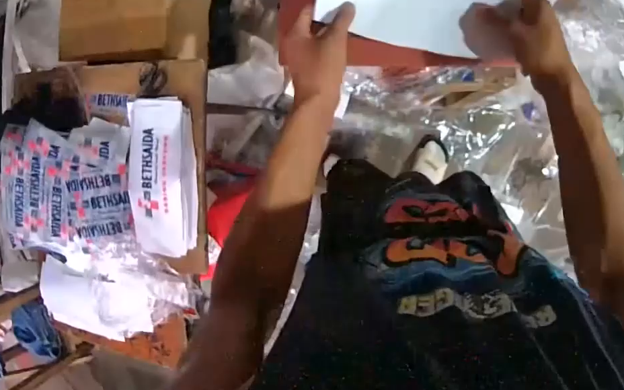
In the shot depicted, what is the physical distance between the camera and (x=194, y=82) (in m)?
0.697

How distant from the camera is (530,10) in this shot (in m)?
0.380

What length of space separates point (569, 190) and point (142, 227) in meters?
0.690

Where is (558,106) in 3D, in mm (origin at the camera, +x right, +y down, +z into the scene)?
(261, -86, 374)

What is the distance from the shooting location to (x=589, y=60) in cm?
118.3

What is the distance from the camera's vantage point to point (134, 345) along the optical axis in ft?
2.746

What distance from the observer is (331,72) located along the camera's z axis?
0.449 m

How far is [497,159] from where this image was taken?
1.314 m

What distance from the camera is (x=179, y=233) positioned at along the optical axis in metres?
0.722

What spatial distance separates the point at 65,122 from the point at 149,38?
292 mm

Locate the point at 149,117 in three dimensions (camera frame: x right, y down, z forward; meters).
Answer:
(-0.300, -0.130, 0.705)

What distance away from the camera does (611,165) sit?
33.3 centimetres

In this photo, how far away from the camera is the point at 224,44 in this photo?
1305mm

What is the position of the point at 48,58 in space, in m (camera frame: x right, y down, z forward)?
(-1.269, -0.566, 1.586)
